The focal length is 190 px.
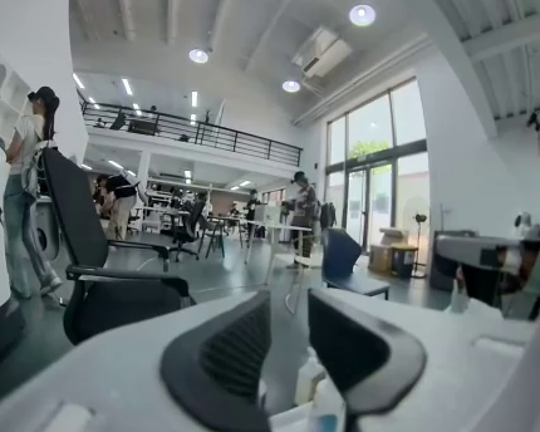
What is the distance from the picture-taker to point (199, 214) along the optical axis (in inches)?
117.23

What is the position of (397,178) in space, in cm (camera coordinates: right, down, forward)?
(292.6, -81.2, 377.1)

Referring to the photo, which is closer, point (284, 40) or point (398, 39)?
point (398, 39)

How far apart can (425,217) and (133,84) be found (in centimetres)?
862.2

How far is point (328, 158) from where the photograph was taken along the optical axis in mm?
5843

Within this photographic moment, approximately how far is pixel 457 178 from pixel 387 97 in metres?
2.945

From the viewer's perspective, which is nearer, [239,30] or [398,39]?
[398,39]

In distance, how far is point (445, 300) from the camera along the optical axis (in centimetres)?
172.3

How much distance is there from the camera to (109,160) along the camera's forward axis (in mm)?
5136

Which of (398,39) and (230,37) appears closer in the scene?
(398,39)

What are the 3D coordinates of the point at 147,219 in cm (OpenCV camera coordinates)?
(-346.5, 14.0, 491.8)

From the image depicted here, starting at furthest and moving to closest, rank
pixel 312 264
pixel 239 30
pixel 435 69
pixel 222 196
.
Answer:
pixel 222 196, pixel 239 30, pixel 435 69, pixel 312 264

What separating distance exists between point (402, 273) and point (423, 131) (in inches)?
117.36

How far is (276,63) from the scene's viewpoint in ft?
15.726

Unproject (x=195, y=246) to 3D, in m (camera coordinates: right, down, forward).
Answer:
(-1.444, 0.608, 3.567)

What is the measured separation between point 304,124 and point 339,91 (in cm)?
217.8

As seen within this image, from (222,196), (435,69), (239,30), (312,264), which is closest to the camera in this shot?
(312,264)

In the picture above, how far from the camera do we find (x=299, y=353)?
1.075m

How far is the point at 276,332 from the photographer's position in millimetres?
1309

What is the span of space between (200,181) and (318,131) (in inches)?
178.91

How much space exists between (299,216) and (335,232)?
1387mm

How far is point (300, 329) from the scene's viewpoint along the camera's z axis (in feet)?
4.456

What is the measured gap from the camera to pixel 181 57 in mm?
4425
